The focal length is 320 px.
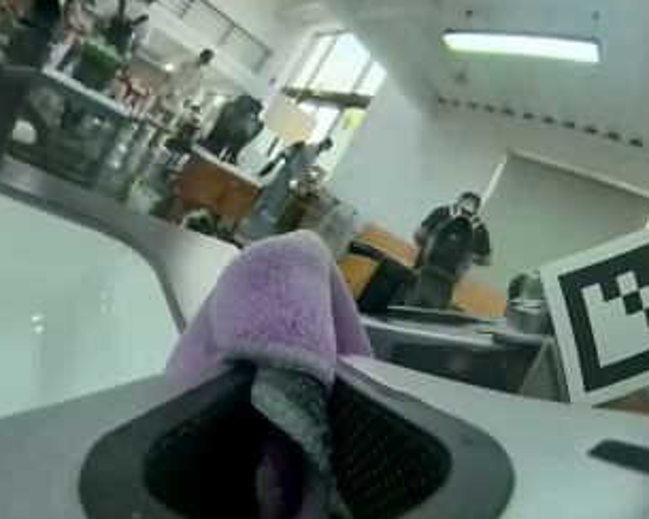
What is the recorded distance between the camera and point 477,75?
3.059 m

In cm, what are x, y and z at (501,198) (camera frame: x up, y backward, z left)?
(65.5, -361.4, -210.8)

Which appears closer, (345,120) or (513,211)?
(513,211)

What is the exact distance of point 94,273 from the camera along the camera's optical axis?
261mm

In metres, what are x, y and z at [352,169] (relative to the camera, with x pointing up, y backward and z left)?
(1.320, -4.631, -0.428)

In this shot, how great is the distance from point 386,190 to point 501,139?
1.596 meters

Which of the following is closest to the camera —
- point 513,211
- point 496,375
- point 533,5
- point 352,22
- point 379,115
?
point 496,375

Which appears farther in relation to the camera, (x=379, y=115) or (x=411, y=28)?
(x=379, y=115)

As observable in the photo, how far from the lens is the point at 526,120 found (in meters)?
3.367

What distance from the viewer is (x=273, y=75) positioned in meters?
5.212

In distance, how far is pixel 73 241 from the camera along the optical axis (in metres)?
0.269

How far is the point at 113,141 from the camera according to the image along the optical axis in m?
1.885

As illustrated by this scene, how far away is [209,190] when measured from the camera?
2.338 meters

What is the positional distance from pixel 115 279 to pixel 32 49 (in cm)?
25.8

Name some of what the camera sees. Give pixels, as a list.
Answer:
- cloth (281, 313)

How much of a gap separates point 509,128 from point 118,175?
4.241m

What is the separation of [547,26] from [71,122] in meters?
3.772

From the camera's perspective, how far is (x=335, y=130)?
4.781 metres
